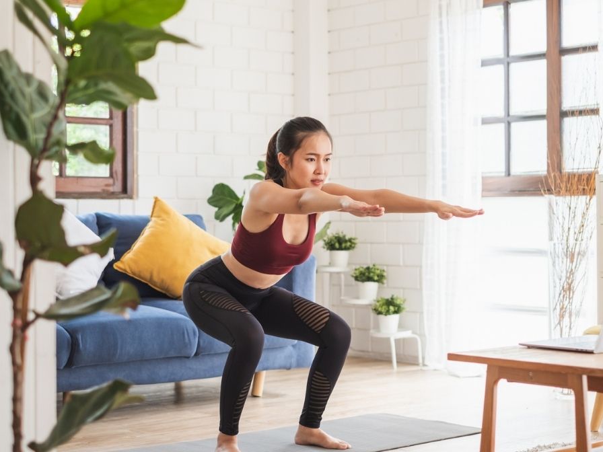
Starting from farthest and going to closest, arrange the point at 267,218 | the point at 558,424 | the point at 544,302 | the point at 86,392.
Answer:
the point at 544,302
the point at 558,424
the point at 267,218
the point at 86,392

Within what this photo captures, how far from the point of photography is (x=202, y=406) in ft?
14.7

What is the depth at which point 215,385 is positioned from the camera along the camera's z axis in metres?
5.12

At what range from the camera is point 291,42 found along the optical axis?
6393 millimetres

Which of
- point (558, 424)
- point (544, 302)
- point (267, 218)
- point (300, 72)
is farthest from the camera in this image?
point (300, 72)

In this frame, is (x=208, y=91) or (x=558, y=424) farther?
(x=208, y=91)

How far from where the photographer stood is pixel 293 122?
3349 mm

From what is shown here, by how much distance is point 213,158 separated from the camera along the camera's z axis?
5960 mm

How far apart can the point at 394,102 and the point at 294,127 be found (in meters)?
2.79

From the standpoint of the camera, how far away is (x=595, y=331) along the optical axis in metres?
3.88

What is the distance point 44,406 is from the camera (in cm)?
193

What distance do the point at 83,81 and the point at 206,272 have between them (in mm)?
1900

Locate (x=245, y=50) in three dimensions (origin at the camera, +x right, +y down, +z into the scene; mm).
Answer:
(-368, -1154, 6144)

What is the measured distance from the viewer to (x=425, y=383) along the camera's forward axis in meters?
5.13

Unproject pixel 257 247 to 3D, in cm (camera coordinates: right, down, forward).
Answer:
(-15, 8, 328)

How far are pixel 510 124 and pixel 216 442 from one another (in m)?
2.83

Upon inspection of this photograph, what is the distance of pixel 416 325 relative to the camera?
19.2 ft

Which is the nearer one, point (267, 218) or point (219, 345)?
point (267, 218)

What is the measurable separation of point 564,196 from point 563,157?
30 centimetres

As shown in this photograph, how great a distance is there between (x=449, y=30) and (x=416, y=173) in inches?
35.7

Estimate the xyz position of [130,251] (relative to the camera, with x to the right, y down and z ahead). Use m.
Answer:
(-0.88, 0.13, 4.84)

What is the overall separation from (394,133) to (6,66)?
4.53 m

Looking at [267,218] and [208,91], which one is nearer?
[267,218]
